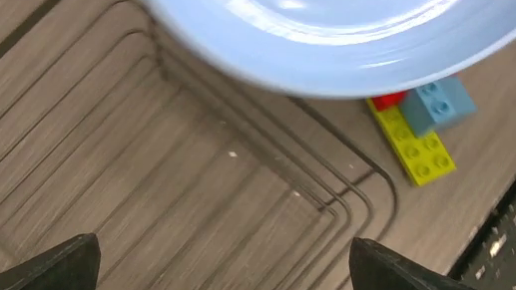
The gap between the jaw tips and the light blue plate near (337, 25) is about 4.3 inches.
